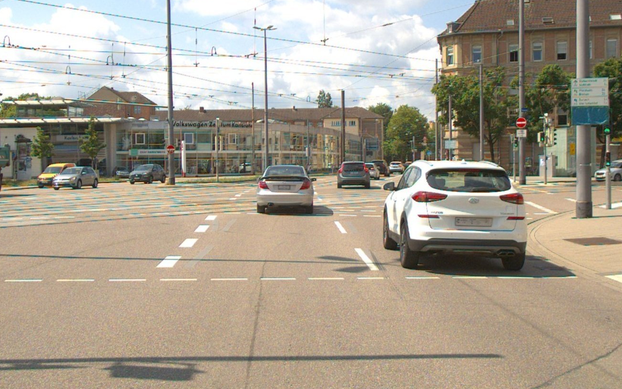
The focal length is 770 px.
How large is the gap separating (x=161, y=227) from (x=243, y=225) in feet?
6.68

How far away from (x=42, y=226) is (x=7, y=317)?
11.0 m

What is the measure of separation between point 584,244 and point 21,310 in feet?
36.4

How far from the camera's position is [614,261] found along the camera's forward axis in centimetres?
1284

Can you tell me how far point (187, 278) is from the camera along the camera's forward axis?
10.6 metres

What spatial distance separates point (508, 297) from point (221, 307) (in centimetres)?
351

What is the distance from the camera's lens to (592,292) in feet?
32.9

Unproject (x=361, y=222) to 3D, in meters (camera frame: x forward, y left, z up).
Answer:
(20.30, -1.30, -0.70)

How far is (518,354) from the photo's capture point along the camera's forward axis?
652cm

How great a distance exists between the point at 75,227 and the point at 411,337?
1267 cm

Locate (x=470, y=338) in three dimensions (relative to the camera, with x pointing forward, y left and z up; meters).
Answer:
(7.11, -1.44, -1.24)

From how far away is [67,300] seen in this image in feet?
28.8

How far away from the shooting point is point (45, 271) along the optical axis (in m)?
11.2

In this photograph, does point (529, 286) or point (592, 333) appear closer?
point (592, 333)

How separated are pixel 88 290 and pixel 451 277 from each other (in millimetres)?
4981

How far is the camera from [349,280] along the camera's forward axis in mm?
10652

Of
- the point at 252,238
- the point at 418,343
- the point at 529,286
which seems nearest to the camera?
the point at 418,343

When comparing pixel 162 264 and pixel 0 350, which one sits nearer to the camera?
pixel 0 350

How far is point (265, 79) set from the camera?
75914mm

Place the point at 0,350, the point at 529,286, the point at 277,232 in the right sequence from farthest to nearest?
the point at 277,232, the point at 529,286, the point at 0,350

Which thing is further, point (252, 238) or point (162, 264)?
point (252, 238)

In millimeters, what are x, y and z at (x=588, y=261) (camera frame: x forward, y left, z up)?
(13126, -4612, -1054)

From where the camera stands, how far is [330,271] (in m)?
11.5
